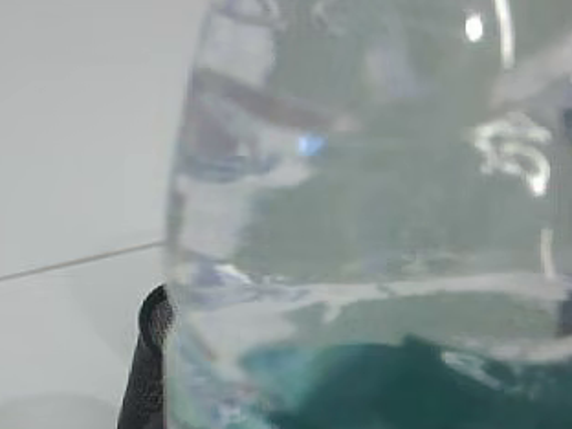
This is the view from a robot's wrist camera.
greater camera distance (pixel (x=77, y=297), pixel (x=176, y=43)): pixel (x=176, y=43)
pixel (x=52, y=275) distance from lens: 56.1 centimeters
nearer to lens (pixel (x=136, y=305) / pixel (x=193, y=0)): pixel (x=136, y=305)
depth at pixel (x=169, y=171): 70.8 centimeters
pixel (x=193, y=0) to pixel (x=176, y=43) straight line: 16.9 centimeters
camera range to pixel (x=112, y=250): 60.1 centimeters
